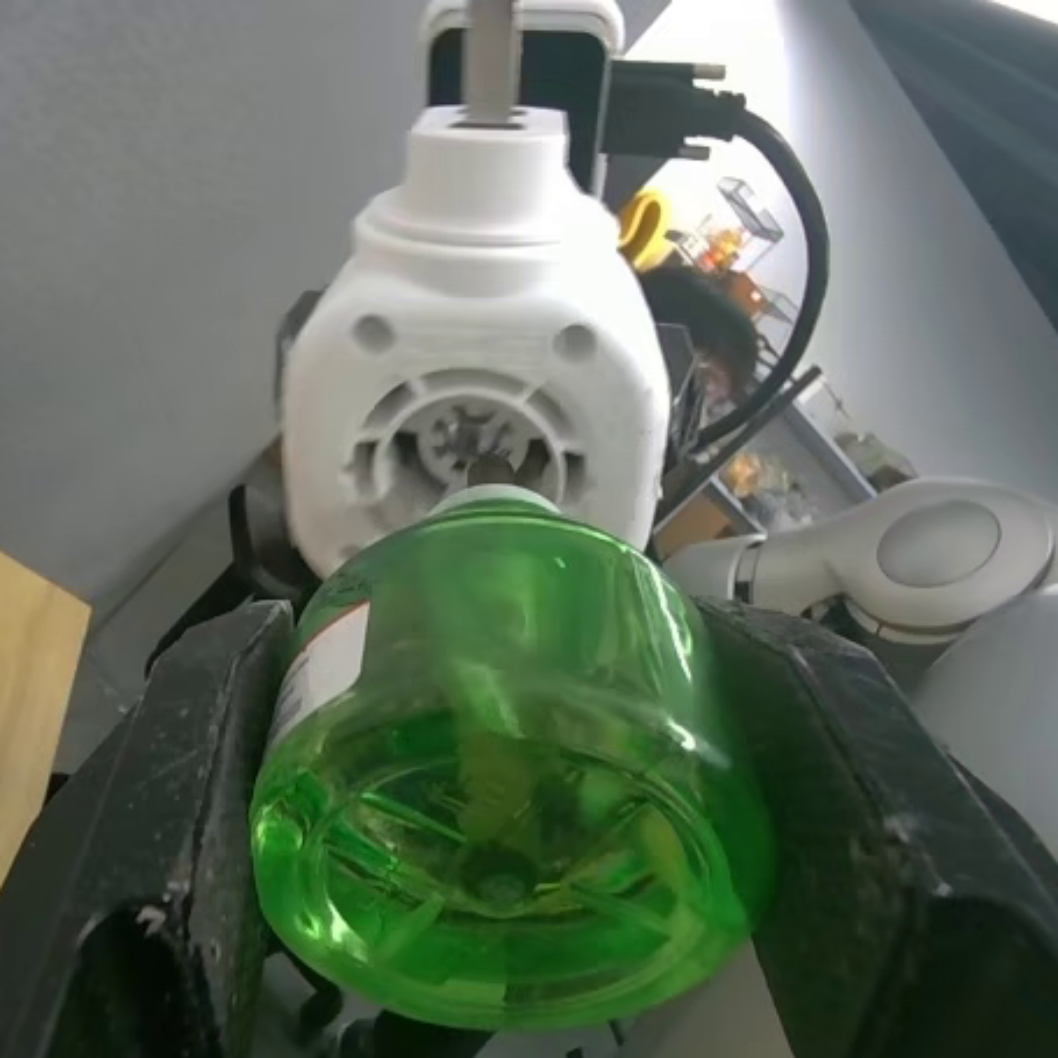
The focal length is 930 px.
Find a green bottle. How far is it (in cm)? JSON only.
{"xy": [512, 824], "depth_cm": 7.6}
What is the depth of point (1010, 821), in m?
0.062
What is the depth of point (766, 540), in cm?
35.8
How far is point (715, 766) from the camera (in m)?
0.071
